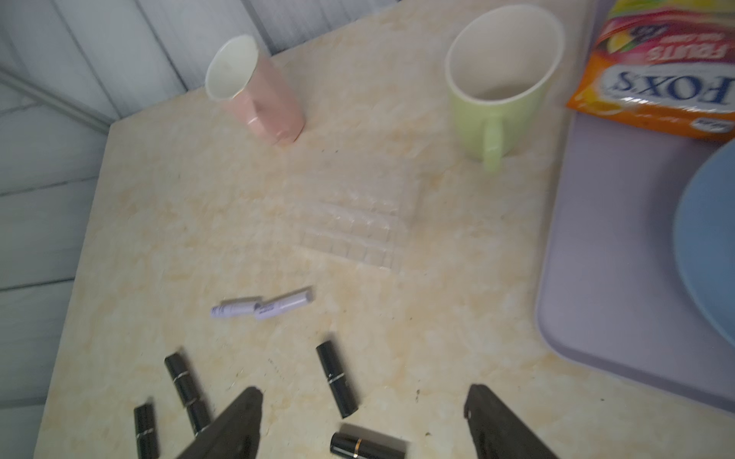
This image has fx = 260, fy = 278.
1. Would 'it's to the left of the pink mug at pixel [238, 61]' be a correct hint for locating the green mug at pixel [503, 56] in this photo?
no
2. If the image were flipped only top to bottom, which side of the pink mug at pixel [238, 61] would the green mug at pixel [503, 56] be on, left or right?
right
